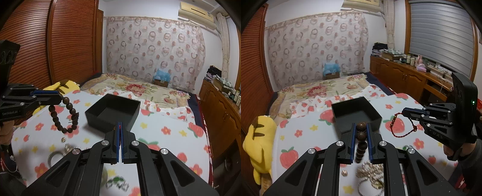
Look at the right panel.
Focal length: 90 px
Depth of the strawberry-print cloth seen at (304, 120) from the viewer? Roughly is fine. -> 314 mm from the camera.
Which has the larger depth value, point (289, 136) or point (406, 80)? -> The more distant is point (406, 80).
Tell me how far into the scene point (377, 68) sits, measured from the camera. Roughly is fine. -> Its depth is about 2044 mm.
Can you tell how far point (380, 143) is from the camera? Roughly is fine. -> It's 72 mm away.
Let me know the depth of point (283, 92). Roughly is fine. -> 920 mm or so.
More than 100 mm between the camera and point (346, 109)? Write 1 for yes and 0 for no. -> 1
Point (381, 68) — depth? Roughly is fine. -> About 1923 mm from the camera.
